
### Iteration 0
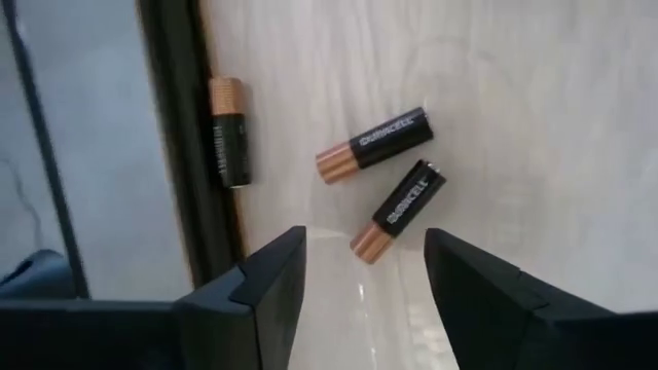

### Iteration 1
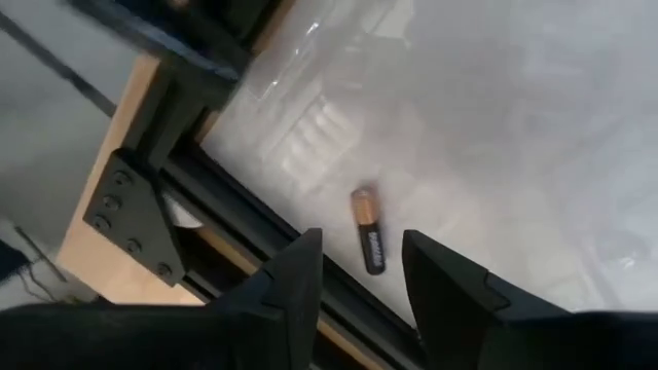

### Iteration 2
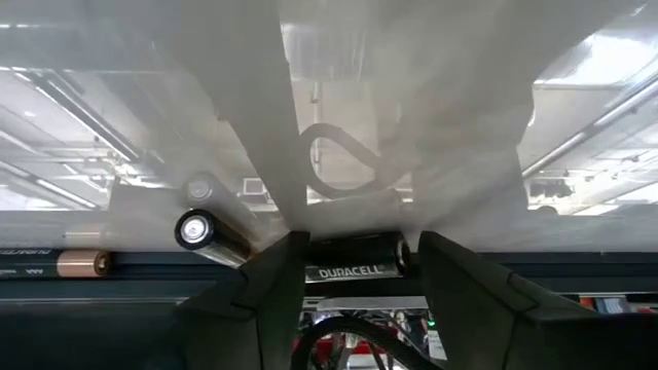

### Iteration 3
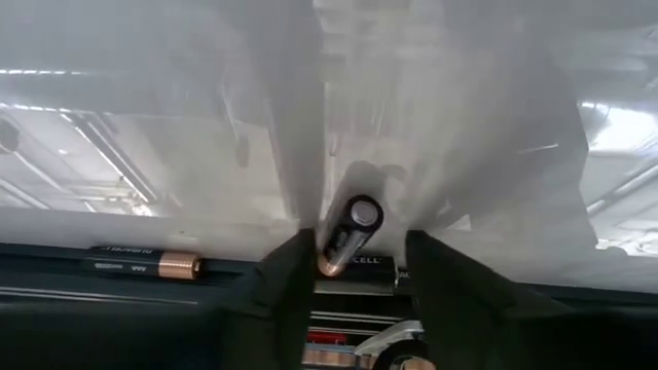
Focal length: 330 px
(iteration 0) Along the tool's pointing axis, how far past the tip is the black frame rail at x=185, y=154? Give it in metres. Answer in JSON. {"answer_m": 0.048}
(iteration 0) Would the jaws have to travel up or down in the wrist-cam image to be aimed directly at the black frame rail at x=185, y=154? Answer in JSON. {"answer": "up"}
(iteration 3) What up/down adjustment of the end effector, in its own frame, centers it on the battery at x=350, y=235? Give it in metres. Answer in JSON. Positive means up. {"up_m": 0.015}
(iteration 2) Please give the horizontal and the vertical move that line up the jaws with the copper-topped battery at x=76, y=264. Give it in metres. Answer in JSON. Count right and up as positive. {"right_m": -0.104, "up_m": -0.012}
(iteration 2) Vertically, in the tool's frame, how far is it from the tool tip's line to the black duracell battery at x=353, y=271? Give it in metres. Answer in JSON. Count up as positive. {"up_m": -0.008}
